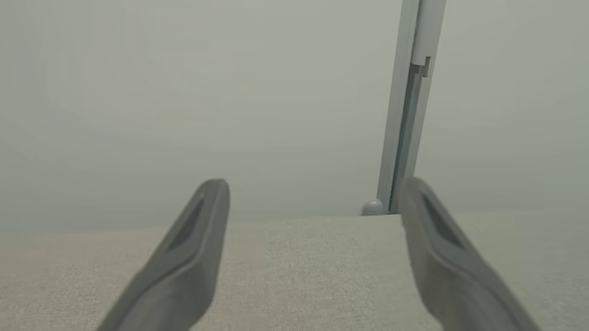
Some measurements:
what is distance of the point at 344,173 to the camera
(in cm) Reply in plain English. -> Maybe 76.4 centimetres.
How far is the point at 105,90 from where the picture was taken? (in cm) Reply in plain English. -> Approximately 63.3 centimetres.
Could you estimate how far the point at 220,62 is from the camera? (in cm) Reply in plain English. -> Depth: 64.6 centimetres.
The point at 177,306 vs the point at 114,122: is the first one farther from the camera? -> No
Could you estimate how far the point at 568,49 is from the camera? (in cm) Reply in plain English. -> The point at 568,49 sits about 73.5 centimetres away.
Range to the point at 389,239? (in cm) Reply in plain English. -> 43.1 centimetres from the camera.
